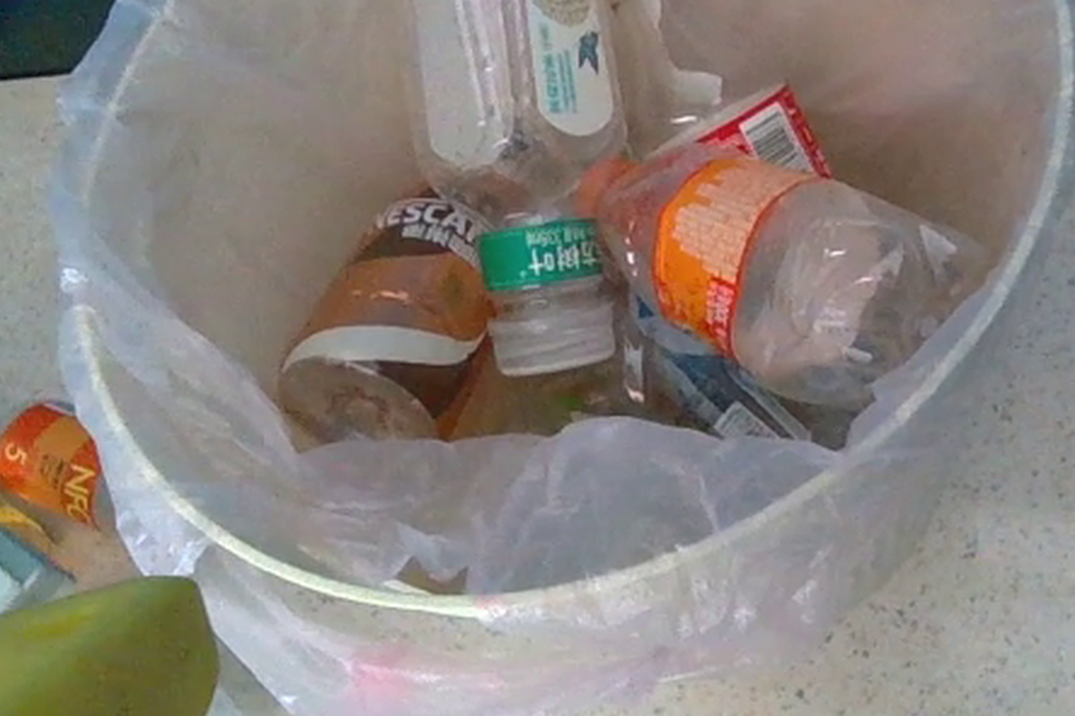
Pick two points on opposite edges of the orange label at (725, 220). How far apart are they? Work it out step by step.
Real size ~ 5.1 cm
Endpoints: (679, 321), (753, 161)
Size in pixels = sqrt((753 - 679)**2 + (321 - 161)**2) = 176 px
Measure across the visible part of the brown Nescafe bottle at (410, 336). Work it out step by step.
Real size ~ 5.3 cm
Endpoints: (326, 295), (478, 369)
Size in pixels = sqrt((478 - 326)**2 + (369 - 295)**2) = 169 px
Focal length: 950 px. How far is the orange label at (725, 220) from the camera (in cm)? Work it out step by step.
Distance from the camera = focal length * real size / size in pixels = 950 * 5.1 / 176 = 27.5 cm
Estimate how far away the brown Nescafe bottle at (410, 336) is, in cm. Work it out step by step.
Distance from the camera = focal length * real size / size in pixels = 950 * 5.3 / 169 = 29.8 cm
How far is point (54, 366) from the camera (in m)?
0.629
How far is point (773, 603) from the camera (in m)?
0.181
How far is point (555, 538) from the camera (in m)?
0.194
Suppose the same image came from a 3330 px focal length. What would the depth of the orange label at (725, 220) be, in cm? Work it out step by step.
Distance from the camera = focal length * real size / size in pixels = 3330 * 5.1 / 176 = 96.5 cm
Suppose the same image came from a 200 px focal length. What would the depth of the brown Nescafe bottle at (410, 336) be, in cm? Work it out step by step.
Distance from the camera = focal length * real size / size in pixels = 200 * 5.3 / 169 = 6.3 cm
